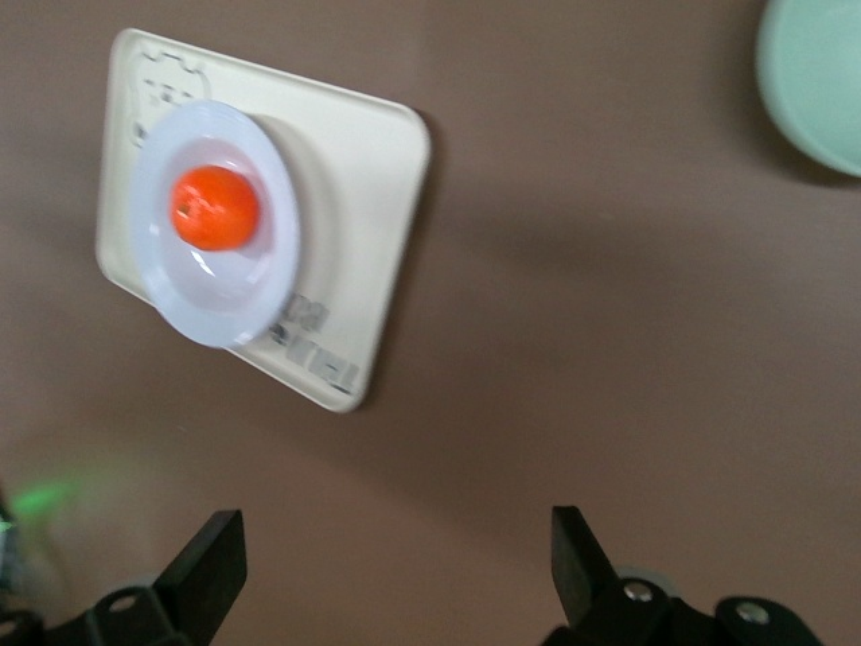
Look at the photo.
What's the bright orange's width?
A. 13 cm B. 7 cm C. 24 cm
B
